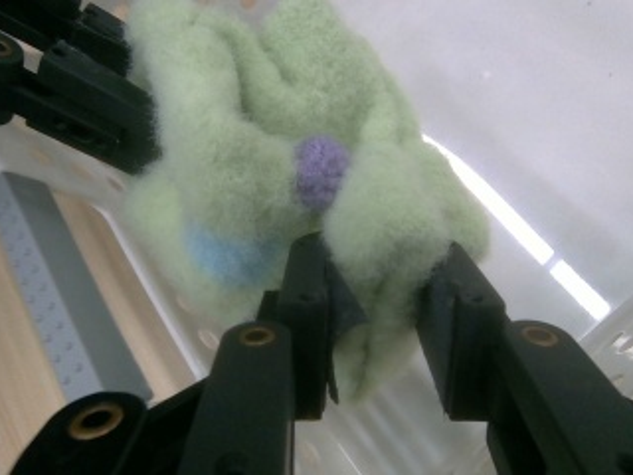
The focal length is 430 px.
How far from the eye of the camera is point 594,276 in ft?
0.466

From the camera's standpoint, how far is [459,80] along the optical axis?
0.578 ft

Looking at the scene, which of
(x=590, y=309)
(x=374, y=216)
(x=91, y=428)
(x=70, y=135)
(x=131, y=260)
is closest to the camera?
(x=91, y=428)

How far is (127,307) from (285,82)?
15.0cm

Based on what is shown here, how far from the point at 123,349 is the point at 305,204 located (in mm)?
60

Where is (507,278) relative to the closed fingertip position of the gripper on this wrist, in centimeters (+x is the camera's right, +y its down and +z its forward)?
(5.6, 0.8, 3.9)

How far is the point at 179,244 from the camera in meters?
0.098

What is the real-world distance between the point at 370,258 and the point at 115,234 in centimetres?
17.3

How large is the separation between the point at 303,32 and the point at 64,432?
8.4cm

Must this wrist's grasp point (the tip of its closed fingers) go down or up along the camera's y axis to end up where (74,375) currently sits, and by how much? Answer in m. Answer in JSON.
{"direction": "down", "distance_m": 0.025}

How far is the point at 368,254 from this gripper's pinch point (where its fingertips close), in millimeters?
30

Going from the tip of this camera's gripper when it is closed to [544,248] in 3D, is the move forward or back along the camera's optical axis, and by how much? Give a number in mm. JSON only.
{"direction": "forward", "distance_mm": 37}

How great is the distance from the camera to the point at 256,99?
0.093m

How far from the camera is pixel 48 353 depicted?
0.105 meters

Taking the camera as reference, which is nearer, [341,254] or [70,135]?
[341,254]

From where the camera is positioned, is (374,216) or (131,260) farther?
(131,260)

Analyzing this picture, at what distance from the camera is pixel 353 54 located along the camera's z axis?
0.093 m

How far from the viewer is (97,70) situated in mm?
106

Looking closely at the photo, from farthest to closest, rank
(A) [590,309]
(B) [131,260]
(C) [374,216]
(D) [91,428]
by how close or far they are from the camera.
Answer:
(B) [131,260] → (A) [590,309] → (C) [374,216] → (D) [91,428]

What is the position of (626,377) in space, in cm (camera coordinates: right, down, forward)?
(8.9, 4.0, 12.0)

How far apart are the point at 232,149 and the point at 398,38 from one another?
0.126m

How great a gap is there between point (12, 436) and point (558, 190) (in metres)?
0.260

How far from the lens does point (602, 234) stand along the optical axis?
0.473 feet

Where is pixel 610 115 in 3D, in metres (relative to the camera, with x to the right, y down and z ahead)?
(0.108, -0.045, 0.153)

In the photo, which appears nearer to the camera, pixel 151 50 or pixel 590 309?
pixel 151 50

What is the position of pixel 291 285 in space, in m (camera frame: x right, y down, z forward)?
(-0.004, 0.008, 0.076)

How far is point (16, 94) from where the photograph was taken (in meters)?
0.104
